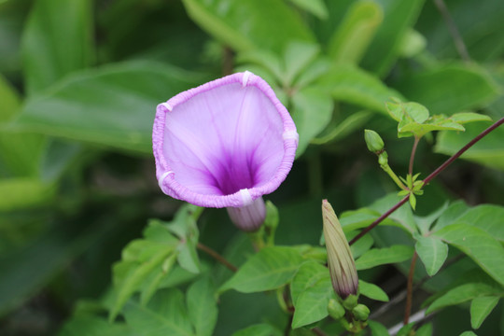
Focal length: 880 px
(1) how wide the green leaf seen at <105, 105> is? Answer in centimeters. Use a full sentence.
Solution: The span of the green leaf seen at <105, 105> from edge to edge is 4.3 cm.
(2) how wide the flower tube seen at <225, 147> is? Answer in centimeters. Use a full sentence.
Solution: The span of the flower tube seen at <225, 147> from edge to edge is 5.7 cm.
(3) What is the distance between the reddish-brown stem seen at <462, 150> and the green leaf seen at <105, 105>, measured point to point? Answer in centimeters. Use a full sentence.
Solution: The actual distance between the reddish-brown stem seen at <462, 150> and the green leaf seen at <105, 105> is close to 22.5 cm.
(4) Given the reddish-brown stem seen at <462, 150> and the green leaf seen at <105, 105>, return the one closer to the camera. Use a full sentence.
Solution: For the reddish-brown stem seen at <462, 150> versus the green leaf seen at <105, 105>, closer to the camera is the reddish-brown stem.
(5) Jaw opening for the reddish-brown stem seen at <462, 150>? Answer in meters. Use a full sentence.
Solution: Side to side, the width of the reddish-brown stem seen at <462, 150> is about 0.002 m.
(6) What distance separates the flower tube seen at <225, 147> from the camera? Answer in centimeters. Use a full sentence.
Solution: The flower tube seen at <225, 147> appears at a camera distance of 35.2 cm.
